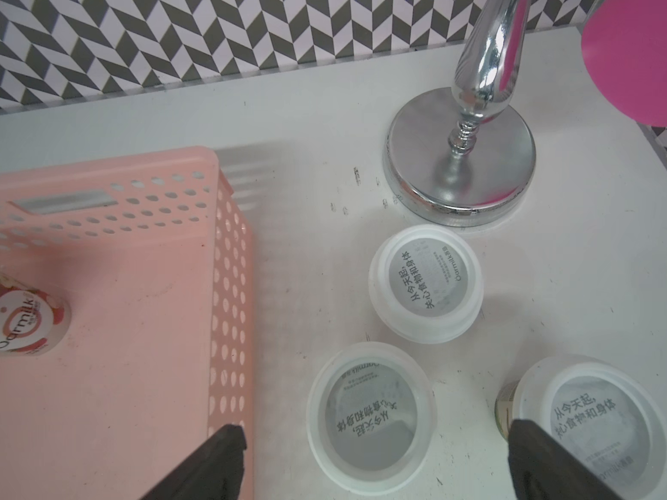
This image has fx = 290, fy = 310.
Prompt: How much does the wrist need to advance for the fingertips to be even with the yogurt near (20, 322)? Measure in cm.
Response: about 10.6 cm

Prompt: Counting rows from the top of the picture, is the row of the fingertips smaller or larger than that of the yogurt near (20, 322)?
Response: larger

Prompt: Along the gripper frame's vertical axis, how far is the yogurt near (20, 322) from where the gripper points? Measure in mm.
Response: down: 37 mm

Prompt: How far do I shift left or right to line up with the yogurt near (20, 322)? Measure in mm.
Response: left: 248 mm

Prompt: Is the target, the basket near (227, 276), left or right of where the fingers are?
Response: left

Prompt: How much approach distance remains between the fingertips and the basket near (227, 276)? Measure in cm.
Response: about 11.2 cm

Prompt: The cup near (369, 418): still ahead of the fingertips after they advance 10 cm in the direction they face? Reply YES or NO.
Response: NO

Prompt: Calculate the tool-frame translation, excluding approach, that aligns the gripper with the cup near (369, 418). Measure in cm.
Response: right: 0.5 cm / down: 5.5 cm

